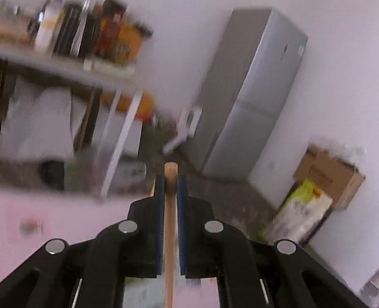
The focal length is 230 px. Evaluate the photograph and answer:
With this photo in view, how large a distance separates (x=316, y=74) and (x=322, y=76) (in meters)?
0.073

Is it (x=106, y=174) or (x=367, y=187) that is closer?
(x=106, y=174)

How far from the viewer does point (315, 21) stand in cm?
193.7

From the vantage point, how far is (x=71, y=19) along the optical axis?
717mm

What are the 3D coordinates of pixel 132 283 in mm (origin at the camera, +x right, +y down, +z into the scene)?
(-65, 163, 252)

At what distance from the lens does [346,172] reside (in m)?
1.327

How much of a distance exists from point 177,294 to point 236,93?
1.757m

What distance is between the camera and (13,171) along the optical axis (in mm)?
1064

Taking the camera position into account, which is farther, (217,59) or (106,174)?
(217,59)

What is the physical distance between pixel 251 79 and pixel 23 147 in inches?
70.36

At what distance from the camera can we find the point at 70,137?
54.68 inches

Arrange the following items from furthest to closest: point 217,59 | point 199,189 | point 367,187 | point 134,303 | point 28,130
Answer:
point 217,59 > point 199,189 > point 367,187 > point 28,130 > point 134,303

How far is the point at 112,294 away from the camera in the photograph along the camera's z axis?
5.5cm

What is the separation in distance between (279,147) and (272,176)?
304mm

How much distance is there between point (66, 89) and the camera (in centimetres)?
130.1

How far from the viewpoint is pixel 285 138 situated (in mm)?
2190

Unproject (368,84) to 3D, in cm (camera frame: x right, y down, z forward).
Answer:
(151.3, -50.6, 146.6)

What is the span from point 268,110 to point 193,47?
3.154ft

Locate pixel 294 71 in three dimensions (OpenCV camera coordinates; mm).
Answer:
(1049, -776, 2032)

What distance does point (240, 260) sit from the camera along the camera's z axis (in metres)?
0.070

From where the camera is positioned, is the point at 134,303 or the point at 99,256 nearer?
the point at 99,256

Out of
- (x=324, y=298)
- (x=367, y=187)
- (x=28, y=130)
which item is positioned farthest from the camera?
(x=367, y=187)

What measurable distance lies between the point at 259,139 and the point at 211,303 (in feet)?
6.580
